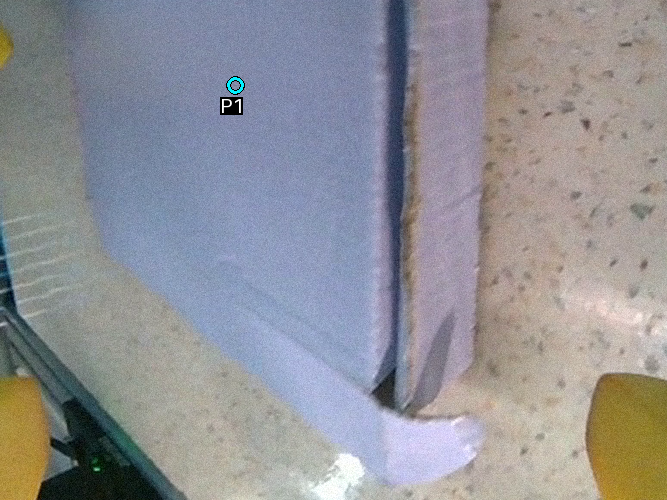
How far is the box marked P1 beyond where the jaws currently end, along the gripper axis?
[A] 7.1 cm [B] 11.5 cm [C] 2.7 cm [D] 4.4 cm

B

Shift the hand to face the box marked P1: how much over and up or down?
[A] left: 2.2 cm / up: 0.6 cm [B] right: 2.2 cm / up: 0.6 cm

A

